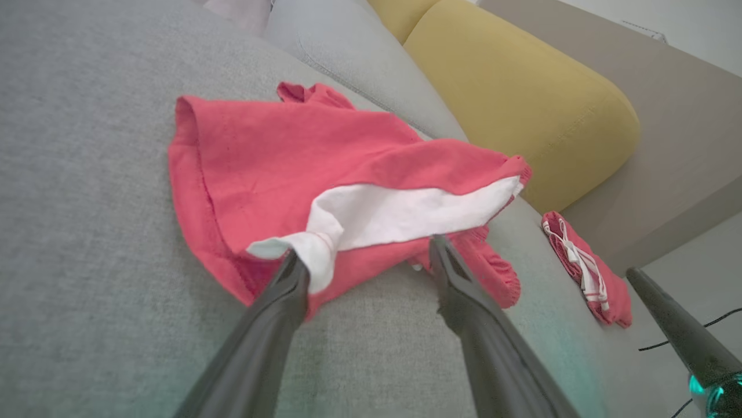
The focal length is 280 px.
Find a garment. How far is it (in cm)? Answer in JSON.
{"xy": [279, 151], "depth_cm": 15.6}
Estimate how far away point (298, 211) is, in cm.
14.5
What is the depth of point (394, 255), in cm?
15.7
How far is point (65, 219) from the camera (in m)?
0.095
